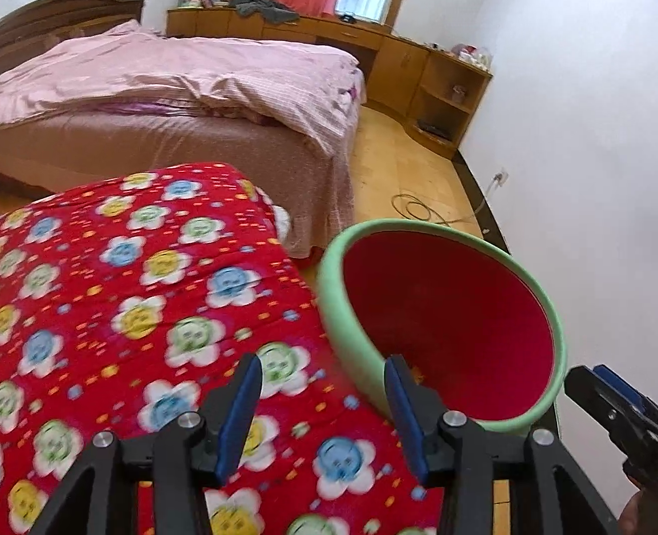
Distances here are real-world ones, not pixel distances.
Report the point-to-point distance between the point at <103, 320> and the point at <343, 81>. Tell me briefly.
Around 131.8 centimetres.
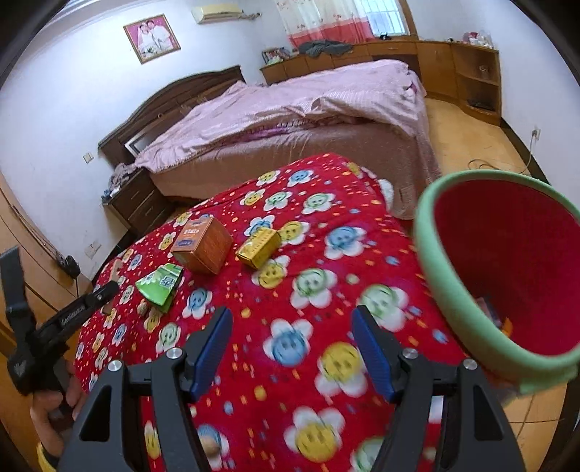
Report the point-to-point distance between the point at <362, 69> and the point at <248, 235>. Tell me briefly.
Around 177.4 centimetres.
